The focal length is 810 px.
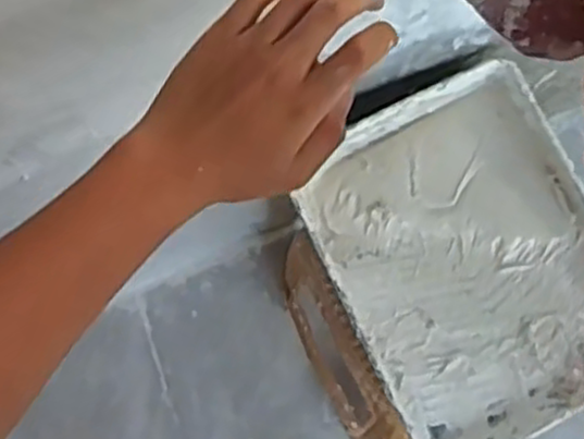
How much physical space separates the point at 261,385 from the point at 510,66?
0.685m

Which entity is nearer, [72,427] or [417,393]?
[417,393]

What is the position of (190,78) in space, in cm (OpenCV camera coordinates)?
(-5.2, -7.3, 41.9)

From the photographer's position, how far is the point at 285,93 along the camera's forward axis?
1.333ft

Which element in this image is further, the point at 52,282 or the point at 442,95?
the point at 442,95

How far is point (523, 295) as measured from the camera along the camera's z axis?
32.67 inches

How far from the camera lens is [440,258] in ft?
2.786

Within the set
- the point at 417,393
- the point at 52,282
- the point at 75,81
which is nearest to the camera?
the point at 52,282

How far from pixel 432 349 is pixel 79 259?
520 mm

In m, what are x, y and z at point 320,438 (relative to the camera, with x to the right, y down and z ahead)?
(0.045, 0.331, 1.261)

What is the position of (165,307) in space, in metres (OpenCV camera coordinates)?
(-0.198, 0.139, 1.323)

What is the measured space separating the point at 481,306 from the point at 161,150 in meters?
0.518

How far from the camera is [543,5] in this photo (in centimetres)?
41.0

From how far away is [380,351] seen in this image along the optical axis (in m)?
0.828

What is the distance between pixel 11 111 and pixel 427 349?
1.502 feet

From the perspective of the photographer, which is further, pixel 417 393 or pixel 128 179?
pixel 417 393

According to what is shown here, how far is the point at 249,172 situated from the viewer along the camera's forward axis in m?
0.415

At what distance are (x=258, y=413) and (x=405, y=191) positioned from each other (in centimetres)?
56.5

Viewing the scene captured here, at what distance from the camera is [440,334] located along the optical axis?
83.0 cm

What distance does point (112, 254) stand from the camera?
0.386 meters

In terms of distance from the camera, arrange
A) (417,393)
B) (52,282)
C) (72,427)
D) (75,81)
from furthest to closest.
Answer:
(72,427)
(417,393)
(75,81)
(52,282)

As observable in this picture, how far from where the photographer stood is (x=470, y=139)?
0.865 metres

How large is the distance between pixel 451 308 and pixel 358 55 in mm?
493
